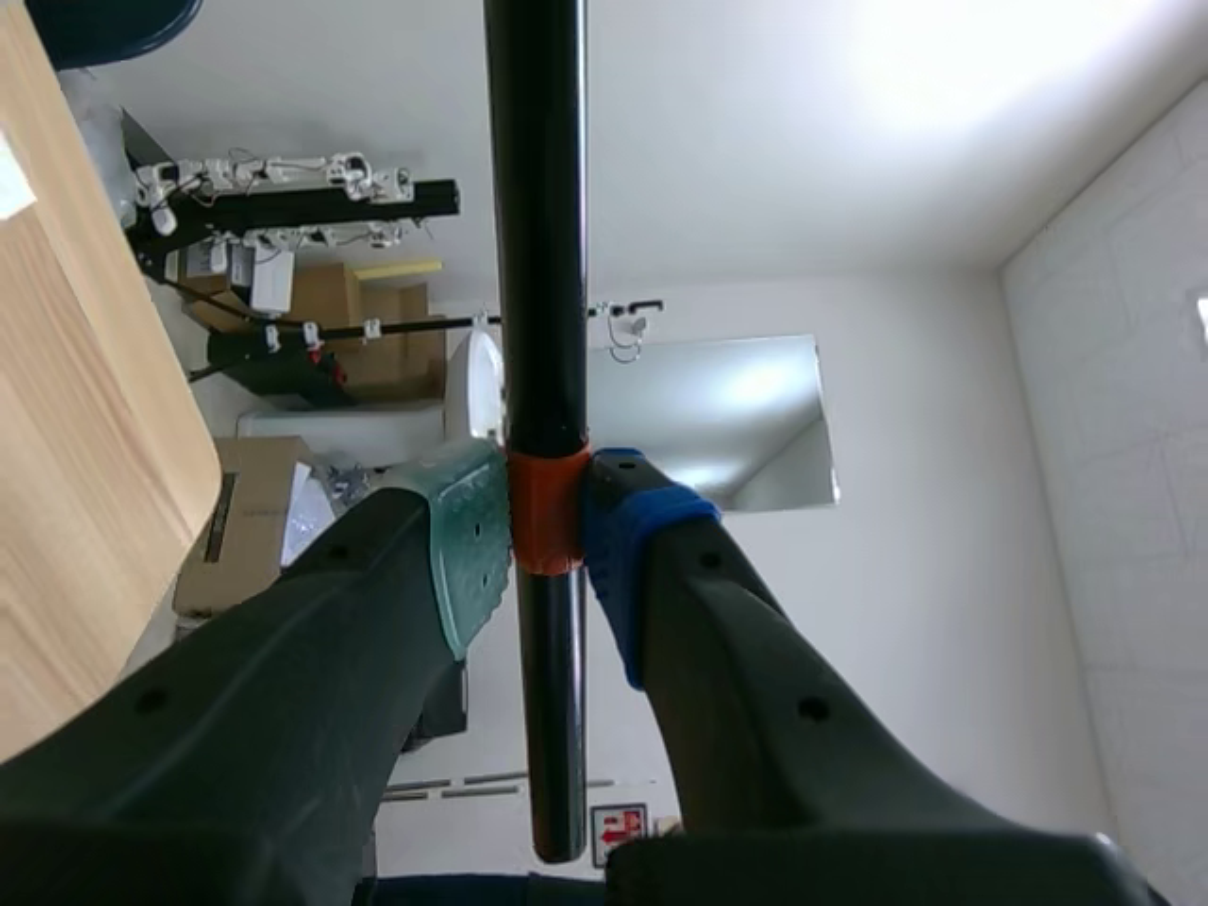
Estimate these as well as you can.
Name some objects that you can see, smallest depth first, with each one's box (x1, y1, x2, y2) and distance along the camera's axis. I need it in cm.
- white paper: [0, 132, 36, 221]; 30.1 cm
- clear plastic bag: [59, 70, 136, 228]; 145.8 cm
- black metal rail: [126, 179, 461, 260]; 169.8 cm
- cardboard box: [174, 438, 313, 617]; 183.0 cm
- cardboard box: [164, 243, 255, 332]; 183.0 cm
- cardboard box: [336, 283, 447, 402]; 230.9 cm

